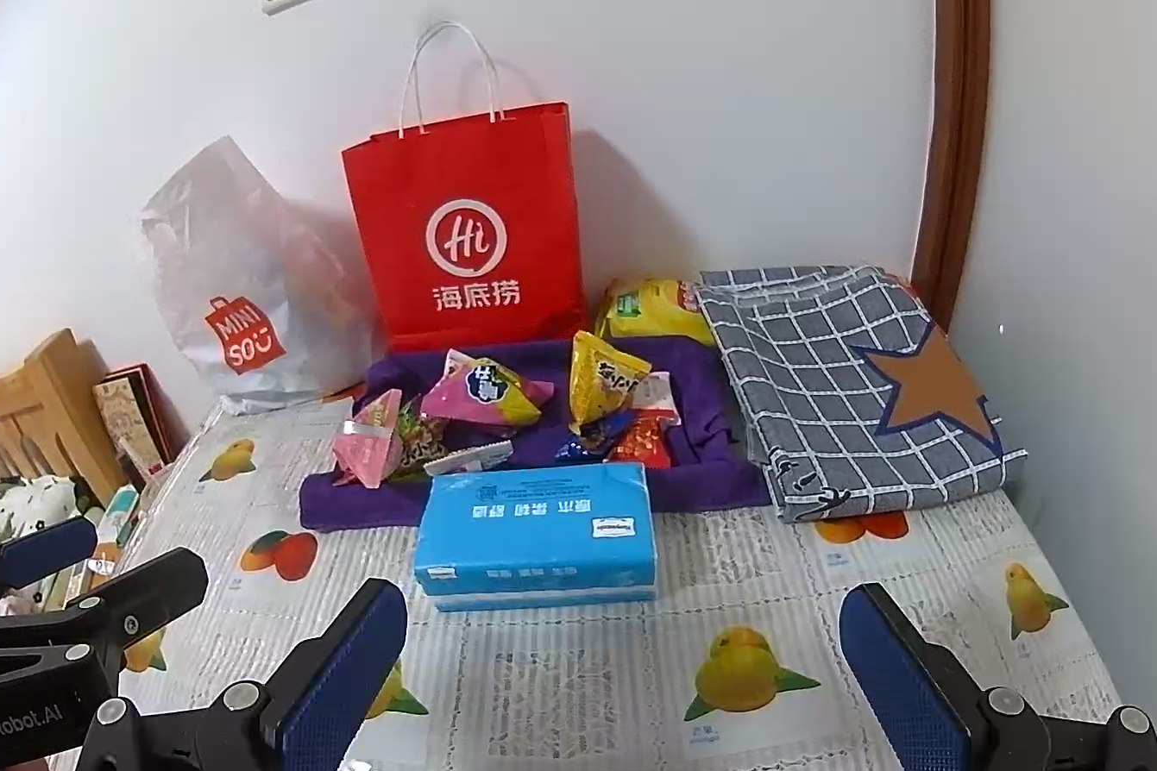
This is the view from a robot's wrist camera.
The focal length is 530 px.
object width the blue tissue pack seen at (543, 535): 9.3 cm
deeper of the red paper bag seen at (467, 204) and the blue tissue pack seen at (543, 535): the red paper bag
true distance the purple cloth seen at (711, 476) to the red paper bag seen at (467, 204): 34.4 cm
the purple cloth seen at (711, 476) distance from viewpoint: 39.8 cm
